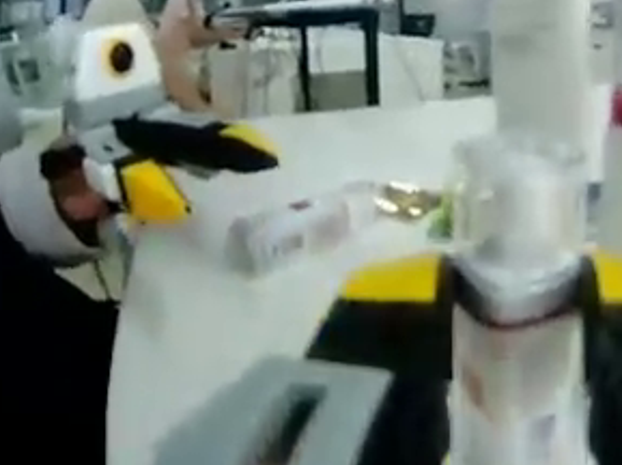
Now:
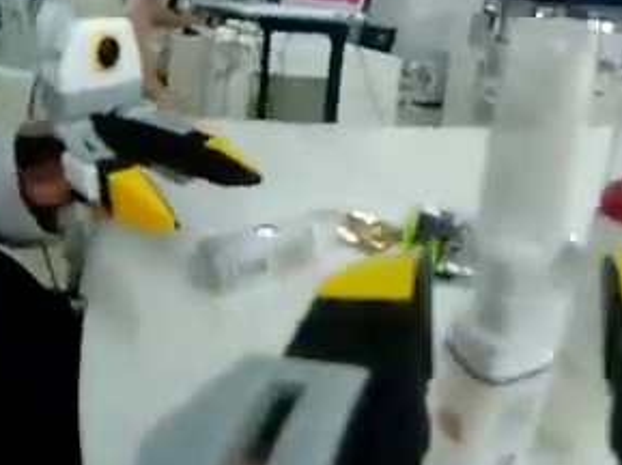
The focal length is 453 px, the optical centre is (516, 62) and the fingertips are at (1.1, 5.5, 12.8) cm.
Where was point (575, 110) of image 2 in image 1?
[573, 29]
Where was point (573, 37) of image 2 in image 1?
out of view
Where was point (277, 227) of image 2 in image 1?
[311, 203]
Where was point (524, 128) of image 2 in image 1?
[520, 52]
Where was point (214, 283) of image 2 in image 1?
[248, 265]
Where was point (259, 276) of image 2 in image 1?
[294, 253]
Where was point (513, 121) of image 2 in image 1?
[509, 45]
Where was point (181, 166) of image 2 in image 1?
[207, 161]
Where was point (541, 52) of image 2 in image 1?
out of view
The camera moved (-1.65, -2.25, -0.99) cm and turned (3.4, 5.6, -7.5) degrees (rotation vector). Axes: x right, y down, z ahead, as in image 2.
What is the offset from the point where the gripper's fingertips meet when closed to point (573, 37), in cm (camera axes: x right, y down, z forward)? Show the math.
Match in image 1: out of view, so can't triangulate
Estimated depth ≈ 18.8 cm
Right of the camera = (x - centre x) · depth / focal length = (573 - 516) · 18.8 / 453 = 2.4 cm
Down from the camera = (y - centre y) · depth / focal length = (37 - 62) · 18.8 / 453 = -1.0 cm
Offset = (right, down, depth) - fingertips = (2.4, -1.0, 18.8) - (1.1, 5.5, 12.8) = (1.3, -6.5, 6.0) cm
Would the fingertips close on that exact spot? no
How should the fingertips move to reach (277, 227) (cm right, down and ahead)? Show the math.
Match in image 1: (311, 203)
Lens distortion: too large to triangulate
Estimated depth ≈ 26.4 cm
Right of the camera ≈ -16.4 cm
Down from the camera ≈ 11.3 cm
Offset = (right, down, depth) - fingertips = (-16.4, 11.3, 26.4) - (1.1, 5.5, 12.8) = (-17.5, 5.8, 13.6) cm
Would the fingertips close on that exact spot? no
